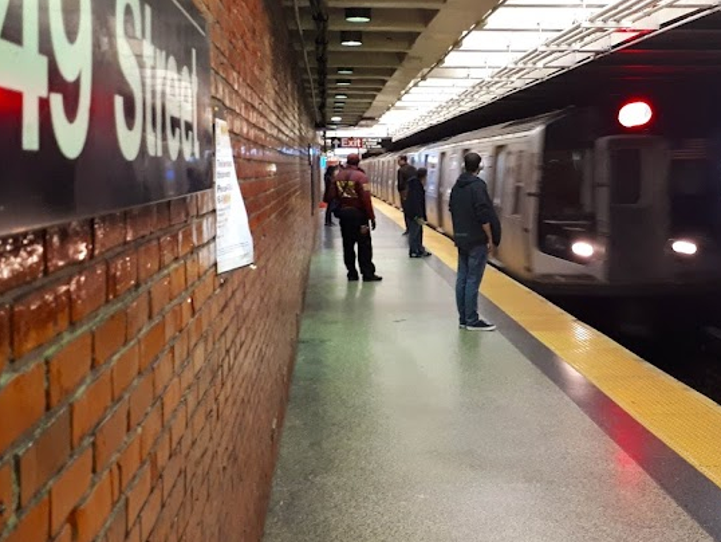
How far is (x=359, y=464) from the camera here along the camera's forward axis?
5480 millimetres

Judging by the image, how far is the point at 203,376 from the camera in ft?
8.71

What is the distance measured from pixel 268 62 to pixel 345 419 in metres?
2.36

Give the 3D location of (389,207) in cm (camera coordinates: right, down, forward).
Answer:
(106, -228, 3413)

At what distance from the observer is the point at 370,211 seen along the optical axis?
12.5m

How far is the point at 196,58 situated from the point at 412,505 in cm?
310

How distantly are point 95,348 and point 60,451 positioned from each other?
0.21 m

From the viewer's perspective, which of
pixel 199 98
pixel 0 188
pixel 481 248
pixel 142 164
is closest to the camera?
pixel 0 188

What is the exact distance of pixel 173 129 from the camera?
201 centimetres

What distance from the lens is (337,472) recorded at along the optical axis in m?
5.36

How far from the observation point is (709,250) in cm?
1061

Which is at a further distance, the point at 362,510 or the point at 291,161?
the point at 291,161

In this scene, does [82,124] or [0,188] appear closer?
[0,188]

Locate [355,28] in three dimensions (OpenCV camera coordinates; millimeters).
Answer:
(-47, -2829, 11154)

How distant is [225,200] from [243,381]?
2.69 feet

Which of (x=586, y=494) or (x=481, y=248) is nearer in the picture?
(x=586, y=494)

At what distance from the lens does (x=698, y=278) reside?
34.7 feet

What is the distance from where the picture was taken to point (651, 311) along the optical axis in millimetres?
11216

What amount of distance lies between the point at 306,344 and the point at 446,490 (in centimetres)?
399

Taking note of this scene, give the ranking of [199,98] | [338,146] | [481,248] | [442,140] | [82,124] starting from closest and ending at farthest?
1. [82,124]
2. [199,98]
3. [481,248]
4. [442,140]
5. [338,146]

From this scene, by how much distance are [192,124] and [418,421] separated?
430cm

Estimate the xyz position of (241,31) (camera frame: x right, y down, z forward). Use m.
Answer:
(-0.49, -1.01, 4.08)

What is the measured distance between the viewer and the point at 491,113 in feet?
47.8
